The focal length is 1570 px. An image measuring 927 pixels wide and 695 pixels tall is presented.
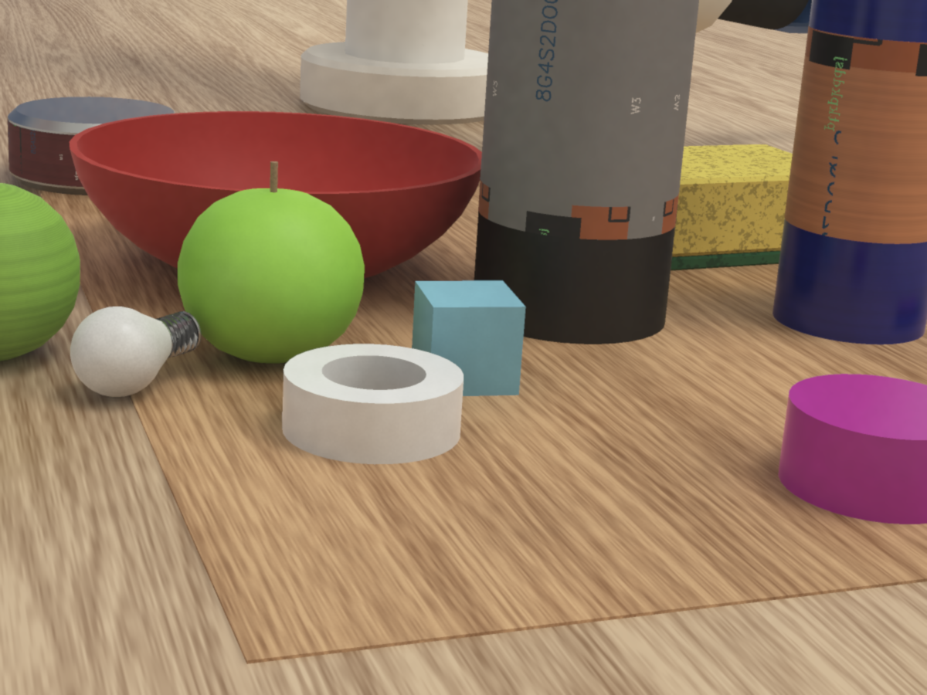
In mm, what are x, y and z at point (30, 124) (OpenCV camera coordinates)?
(-208, -107, 753)

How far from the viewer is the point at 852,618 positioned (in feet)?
1.268

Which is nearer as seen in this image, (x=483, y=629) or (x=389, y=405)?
(x=483, y=629)

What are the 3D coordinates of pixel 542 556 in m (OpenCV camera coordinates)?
(0.021, 0.054, 0.407)

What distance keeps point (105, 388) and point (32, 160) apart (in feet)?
0.991

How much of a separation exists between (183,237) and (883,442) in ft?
0.901

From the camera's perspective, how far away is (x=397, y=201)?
584mm

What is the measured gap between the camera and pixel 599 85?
1.810 ft

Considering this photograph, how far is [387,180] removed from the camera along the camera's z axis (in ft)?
2.320

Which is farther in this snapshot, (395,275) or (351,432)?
(395,275)

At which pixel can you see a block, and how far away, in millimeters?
(473, 332), 513 millimeters

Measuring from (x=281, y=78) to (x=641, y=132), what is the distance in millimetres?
632

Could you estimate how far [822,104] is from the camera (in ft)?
1.930

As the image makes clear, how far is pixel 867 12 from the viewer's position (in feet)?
1.865

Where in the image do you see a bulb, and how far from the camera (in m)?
(128, 347), 0.485 m

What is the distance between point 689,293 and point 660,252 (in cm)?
7.5

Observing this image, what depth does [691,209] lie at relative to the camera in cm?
68.3

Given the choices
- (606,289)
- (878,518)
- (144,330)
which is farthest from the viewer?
(606,289)

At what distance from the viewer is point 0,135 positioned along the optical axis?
0.889 meters
